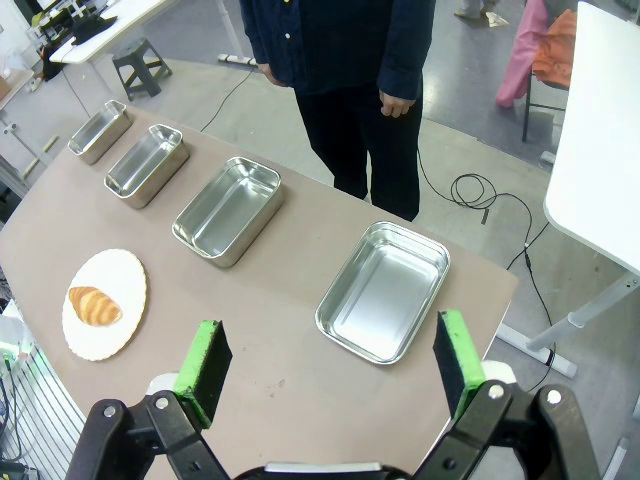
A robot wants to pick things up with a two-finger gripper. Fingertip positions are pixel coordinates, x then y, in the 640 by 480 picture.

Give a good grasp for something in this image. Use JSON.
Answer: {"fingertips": [[338, 260], [364, 280]]}

